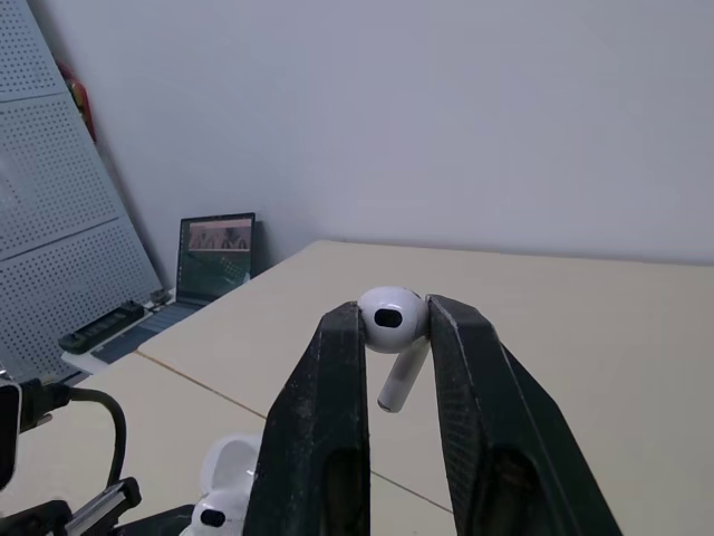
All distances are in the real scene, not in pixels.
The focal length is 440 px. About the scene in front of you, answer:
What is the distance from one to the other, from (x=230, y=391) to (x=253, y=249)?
0.588 meters

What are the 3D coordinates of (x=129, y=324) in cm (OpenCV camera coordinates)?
(-59.5, 15.3, 111.0)

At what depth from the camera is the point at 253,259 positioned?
1031 millimetres

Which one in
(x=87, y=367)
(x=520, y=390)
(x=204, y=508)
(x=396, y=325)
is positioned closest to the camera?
(x=520, y=390)

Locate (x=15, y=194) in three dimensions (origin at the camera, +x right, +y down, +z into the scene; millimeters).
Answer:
(-901, -182, 1116)

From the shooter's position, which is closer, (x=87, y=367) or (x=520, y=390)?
(x=520, y=390)

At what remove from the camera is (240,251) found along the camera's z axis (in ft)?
3.409

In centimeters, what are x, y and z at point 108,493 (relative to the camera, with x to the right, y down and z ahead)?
(-11.2, 10.2, 19.0)

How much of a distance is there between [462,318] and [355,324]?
0.020 metres

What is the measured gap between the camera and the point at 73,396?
0.677 feet

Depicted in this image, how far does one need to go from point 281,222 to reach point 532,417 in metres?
0.948

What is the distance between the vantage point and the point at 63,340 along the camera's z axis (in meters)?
1.086

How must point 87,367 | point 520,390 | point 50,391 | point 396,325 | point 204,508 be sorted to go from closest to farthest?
point 520,390 < point 396,325 < point 204,508 < point 50,391 < point 87,367

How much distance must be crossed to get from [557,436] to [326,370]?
3.6 centimetres

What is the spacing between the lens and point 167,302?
47.27 inches

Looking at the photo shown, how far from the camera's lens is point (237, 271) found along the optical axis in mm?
1043

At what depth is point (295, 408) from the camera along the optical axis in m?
0.066

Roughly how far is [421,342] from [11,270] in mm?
1380

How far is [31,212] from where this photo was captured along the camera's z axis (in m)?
1.144

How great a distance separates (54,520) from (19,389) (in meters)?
0.055

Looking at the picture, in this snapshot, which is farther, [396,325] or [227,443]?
[227,443]

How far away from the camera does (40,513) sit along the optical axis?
16.6 cm
